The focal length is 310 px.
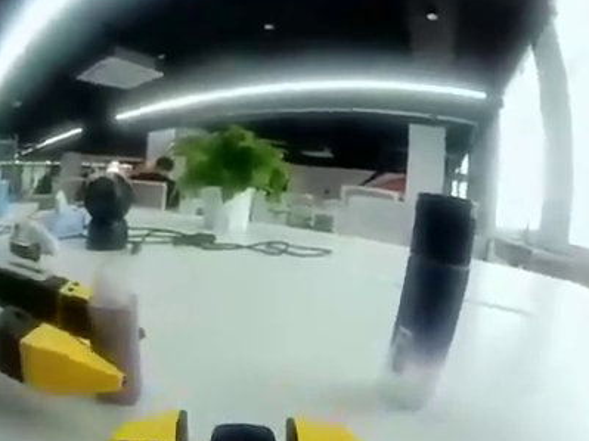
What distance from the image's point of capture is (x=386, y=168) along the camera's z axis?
16.065 feet

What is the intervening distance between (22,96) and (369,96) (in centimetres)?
511.6

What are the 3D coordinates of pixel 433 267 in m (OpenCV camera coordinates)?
(0.074, 0.022, 0.153)

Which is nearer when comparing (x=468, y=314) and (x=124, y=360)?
(x=124, y=360)

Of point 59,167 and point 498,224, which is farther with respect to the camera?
point 59,167

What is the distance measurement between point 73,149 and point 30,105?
1171 millimetres

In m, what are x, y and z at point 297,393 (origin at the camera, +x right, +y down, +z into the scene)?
(0.004, 0.105, 0.171)

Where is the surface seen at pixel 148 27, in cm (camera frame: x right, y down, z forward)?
(-136.3, -205.3, 249.2)

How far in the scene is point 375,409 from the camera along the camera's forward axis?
0.158 metres

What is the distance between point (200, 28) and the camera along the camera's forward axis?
2659 millimetres

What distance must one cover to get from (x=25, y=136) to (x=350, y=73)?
5210mm

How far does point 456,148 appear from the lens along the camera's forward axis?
4.719m

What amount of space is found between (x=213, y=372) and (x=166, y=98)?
4.857m

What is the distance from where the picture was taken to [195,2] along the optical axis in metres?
2.203

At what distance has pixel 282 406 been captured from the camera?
0.514 feet

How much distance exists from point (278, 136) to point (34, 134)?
423.8 centimetres

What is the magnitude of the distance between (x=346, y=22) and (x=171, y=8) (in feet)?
5.228

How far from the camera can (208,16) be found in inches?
97.01

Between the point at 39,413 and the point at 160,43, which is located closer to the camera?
the point at 39,413

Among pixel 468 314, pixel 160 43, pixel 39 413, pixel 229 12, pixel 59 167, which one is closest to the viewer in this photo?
pixel 39 413

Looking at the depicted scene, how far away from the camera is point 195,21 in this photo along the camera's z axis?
2508 mm

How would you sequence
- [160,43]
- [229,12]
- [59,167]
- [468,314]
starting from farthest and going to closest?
[59,167]
[160,43]
[229,12]
[468,314]

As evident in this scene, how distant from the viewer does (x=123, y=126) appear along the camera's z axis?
432.6 centimetres
